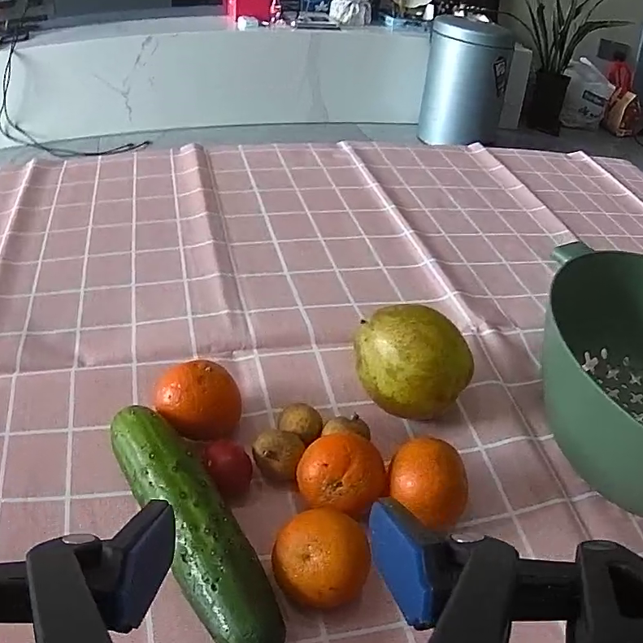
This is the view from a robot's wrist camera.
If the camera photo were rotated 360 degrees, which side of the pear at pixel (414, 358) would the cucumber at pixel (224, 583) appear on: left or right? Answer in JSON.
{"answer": "left"}
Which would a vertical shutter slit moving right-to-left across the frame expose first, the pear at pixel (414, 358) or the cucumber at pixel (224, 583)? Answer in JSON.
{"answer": "the pear"}
